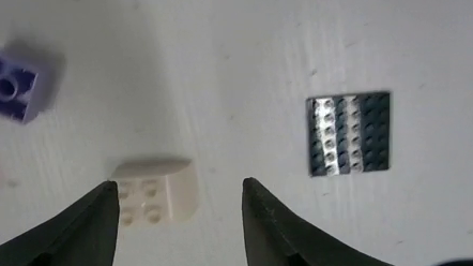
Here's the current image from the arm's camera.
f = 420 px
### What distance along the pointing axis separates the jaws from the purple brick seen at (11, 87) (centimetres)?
The forward offset of the purple brick seen at (11, 87) from the gripper's fingertips along the gripper's pointing direction is 8.7 cm.

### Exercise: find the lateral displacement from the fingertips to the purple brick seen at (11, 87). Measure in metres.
In the left-right direction, the purple brick seen at (11, 87) is displaced from the claw by 0.094 m left.

